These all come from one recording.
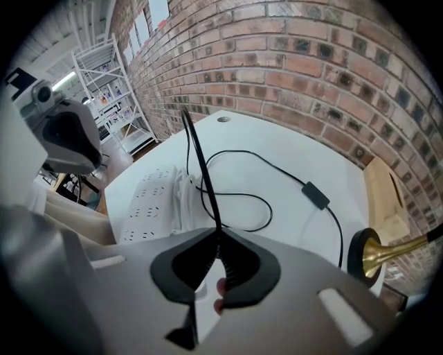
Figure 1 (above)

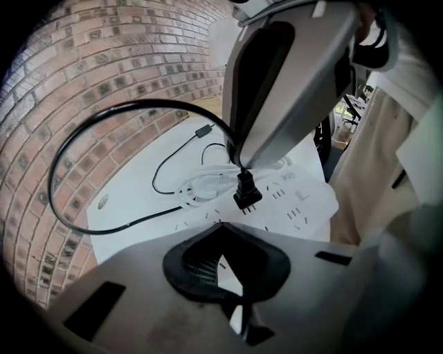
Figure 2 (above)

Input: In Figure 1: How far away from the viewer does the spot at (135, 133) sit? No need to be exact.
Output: About 73in.
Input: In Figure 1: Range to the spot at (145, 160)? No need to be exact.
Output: It's 12in away.
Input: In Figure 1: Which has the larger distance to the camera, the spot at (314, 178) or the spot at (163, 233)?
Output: The more distant is the spot at (314, 178).
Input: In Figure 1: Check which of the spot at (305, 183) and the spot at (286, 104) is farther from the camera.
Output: The spot at (286, 104) is farther.
